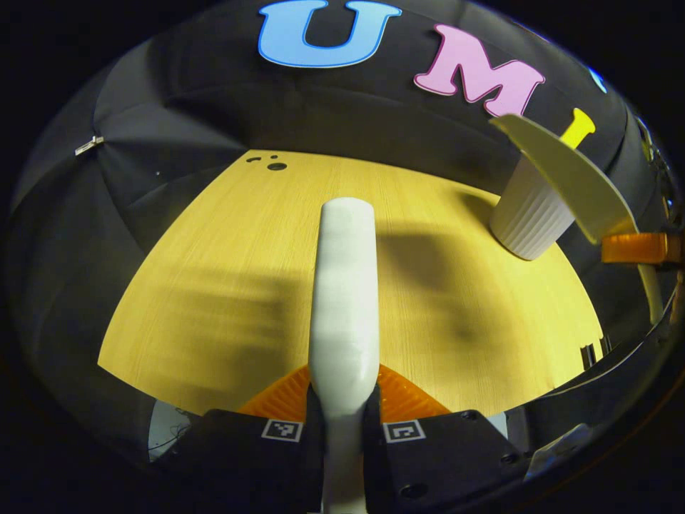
1. Range to the point at [390, 245] (mm)? Roughly is fine. Answer in JSON.
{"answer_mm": 417}
2. distance the point at [439, 397] and the point at [408, 357]
[mm] Roughly is fine. Answer in JSON.
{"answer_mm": 82}
3. The point at [346, 219] is how far from the camera (mm)? Roughly is fine. Answer in JSON.
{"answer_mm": 145}
4. depth of the point at [496, 305]
[mm] Roughly is fine. Answer in JSON.
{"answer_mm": 342}
5. Would you say the point at [408, 357] lies more than 100 mm from where the camera is? Answer in JSON.
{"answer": true}
6. How far away does the point at [254, 185] sit from the point where this was shot (mm)? Roughly is fine. Answer in JSON.
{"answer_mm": 505}
7. So how far away from us is the point at [193, 127] in this picture (mm)? Roughly is fine. Answer in JSON.
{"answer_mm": 475}
